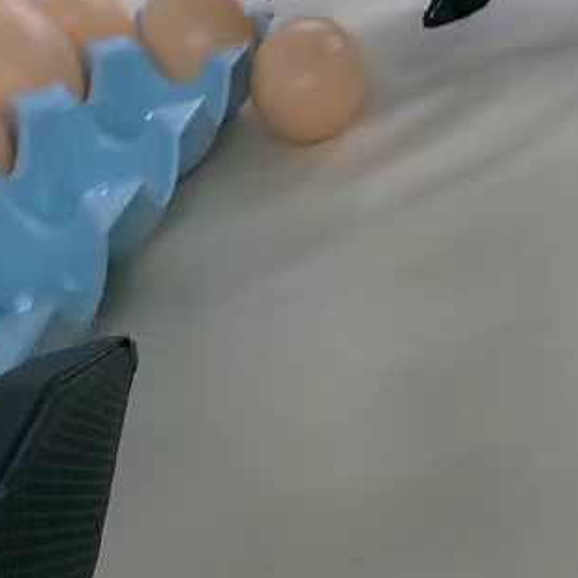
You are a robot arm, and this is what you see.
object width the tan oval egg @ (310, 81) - 4.1 centimeters
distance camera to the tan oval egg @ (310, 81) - 25.4 centimeters
